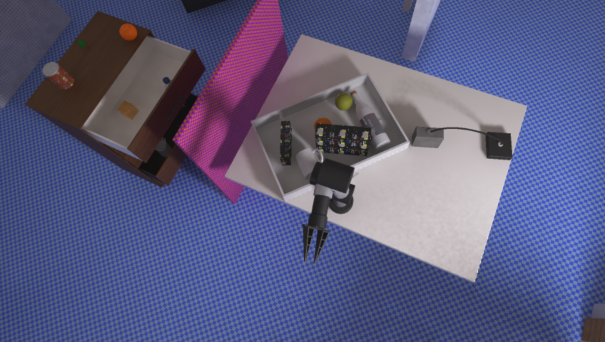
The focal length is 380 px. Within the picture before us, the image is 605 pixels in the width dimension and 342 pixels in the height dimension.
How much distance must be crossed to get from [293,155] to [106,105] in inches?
36.67

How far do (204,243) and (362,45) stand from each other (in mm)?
1715

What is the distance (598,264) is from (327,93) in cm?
176.0

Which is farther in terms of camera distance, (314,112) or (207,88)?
(314,112)

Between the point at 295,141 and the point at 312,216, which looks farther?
the point at 295,141

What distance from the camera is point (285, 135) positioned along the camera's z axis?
66.51 inches

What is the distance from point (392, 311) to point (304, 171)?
3.300ft

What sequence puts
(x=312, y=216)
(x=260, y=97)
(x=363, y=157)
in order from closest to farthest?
(x=312, y=216), (x=363, y=157), (x=260, y=97)

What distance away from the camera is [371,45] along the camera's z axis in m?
2.68

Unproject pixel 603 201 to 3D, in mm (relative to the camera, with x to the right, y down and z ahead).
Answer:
(1739, 179, 2187)

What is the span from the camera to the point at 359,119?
5.664 feet

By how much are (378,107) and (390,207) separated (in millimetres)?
491

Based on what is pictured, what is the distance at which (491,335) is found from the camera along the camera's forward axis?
2.00 meters

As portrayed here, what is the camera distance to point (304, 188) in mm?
1624

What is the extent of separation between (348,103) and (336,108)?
86 mm

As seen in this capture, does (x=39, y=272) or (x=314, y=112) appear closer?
(x=314, y=112)

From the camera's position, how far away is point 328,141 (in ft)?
5.31

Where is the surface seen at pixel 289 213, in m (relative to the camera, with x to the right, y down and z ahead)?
(-0.080, 0.258, 2.307)

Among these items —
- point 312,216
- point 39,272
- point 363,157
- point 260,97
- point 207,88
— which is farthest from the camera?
point 39,272

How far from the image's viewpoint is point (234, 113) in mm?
1862

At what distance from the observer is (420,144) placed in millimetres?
1689

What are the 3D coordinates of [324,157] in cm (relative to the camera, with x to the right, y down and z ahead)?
(9.9, -6.0, 173.3)

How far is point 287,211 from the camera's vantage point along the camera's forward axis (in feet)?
7.59
